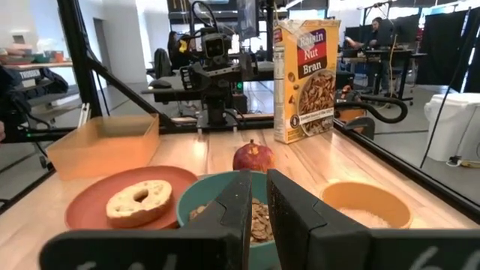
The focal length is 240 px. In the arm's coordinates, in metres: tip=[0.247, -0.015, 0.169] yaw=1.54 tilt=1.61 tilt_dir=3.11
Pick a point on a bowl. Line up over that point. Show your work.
Bowl: at (352, 195)
Spot straight below the gripper: below the picture
Gap right in the picture ≈ 0.112 m
Gap up in the picture ≈ 0.133 m
Picture right, in the arm's axes = (cos(yaw), sin(yaw)) = (cos(1.54), sin(1.54)) = (0.031, 1.000)
Picture up, in the arm's axes = (-sin(yaw), cos(yaw)) = (-1.000, 0.031)
Move = gap right × picture right + gap up × picture up = 0.112 × (0.031, 1.000) + 0.133 × (-1.000, 0.031) = (-0.130, 0.116) m
Goal = tip + move = (0.247, -0.015) + (-0.130, 0.116) = (0.117, 0.101) m
Length of the move = √((-0.130)² + 0.116²) = 0.174 m
Lined up before the move (within 0.02 m)? 0.174 ≥ 0.02, so no
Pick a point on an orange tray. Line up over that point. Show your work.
Orange tray: at (85, 214)
Spot straight below the gripper: below the picture
Gap right in the picture ≈ -0.241 m
Gap up in the picture ≈ 0.207 m
Picture right, in the arm's axes = (cos(yaw), sin(yaw)) = (cos(1.54), sin(1.54)) = (0.031, 1.000)
Picture up, in the arm's axes = (-sin(yaw), cos(yaw)) = (-1.000, 0.031)
Move = gap right × picture right + gap up × picture up = -0.241 × (0.031, 1.000) + 0.207 × (-1.000, 0.031) = (-0.214, -0.235) m
Goal = tip + move = (0.247, -0.015) + (-0.214, -0.235) = (0.033, -0.250) m
Length of the move = √((-0.214)² + (-0.235)²) = 0.318 m
Lined up before the move (within 0.02 m)? 0.318 ≥ 0.02, so no
